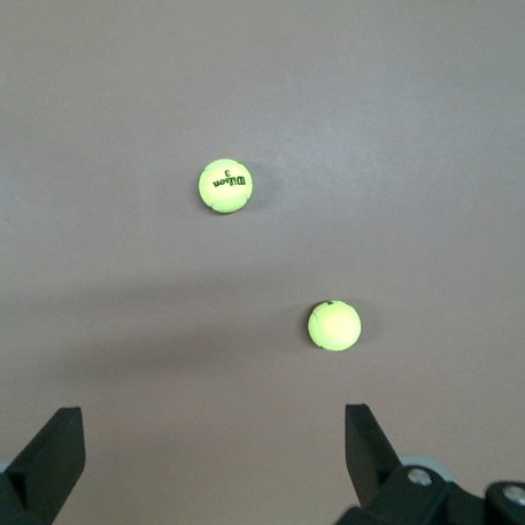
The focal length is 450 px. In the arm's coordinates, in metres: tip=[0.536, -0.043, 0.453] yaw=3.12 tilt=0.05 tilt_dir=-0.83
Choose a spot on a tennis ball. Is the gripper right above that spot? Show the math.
Tennis ball: pixel (224, 185)
Where the gripper would land: (245, 268)
Gap right in the picture ≈ -0.022 m
Gap up in the picture ≈ 0.111 m
Picture right, in the arm's axes = (cos(yaw), sin(yaw)) = (cos(3.12), sin(3.12)) = (-1.000, 0.022)
Picture up, in the arm's axes = (-sin(yaw), cos(yaw)) = (-0.022, -1.000)
Move = gap right · picture right + gap up · picture up = -0.022 · (-1.000, 0.022) + 0.111 · (-0.022, -1.000) = (0.020, -0.111) m
Goal = tip + move = (0.536, -0.043) + (0.020, -0.111) = (0.556, -0.154) m
Length of the move = √(0.020² + (-0.111)²) = 0.113 m
Lined up (within 0.02 m)? 0.113 ≥ 0.02, so no
